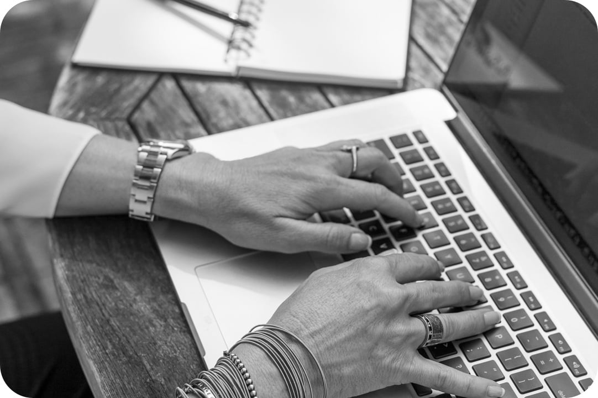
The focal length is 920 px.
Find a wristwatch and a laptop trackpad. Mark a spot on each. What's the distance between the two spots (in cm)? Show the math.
Wristwatch: pixel (152, 173), depth ≈ 64.8 cm
Laptop trackpad: pixel (251, 288), depth ≈ 62.1 cm
Difference in the image plane ≈ 10.6 cm
Depth difference = 64.8 - 62.1 = 2.7 cm
Straight-line distance = √(difference in the image plane² + depth difference²) = √(10.6² + 2.7²) = 10.9 cm
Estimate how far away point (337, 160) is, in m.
0.650
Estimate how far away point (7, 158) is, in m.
0.646
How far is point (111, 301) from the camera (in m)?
0.620
